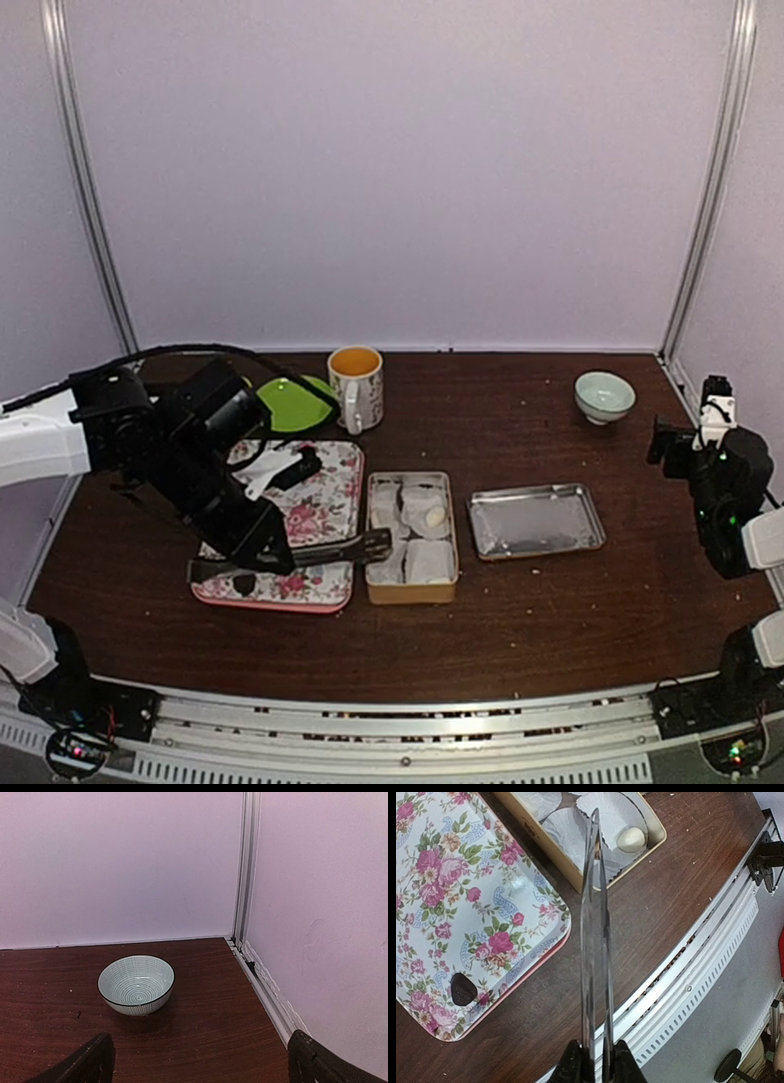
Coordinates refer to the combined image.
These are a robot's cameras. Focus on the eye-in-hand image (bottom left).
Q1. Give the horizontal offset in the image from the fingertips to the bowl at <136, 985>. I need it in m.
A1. Left by 0.098 m.

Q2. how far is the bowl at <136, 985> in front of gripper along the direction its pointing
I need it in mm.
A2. About 190 mm.

